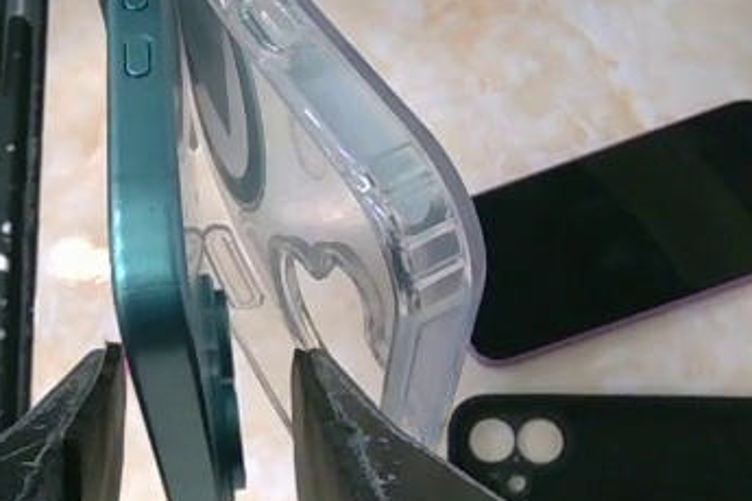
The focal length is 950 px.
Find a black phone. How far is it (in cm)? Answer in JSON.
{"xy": [681, 212], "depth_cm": 36.7}
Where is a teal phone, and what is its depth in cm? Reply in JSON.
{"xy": [168, 299], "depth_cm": 10.3}
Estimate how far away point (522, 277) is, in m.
0.374
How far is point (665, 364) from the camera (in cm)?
35.4
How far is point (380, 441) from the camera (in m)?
0.103
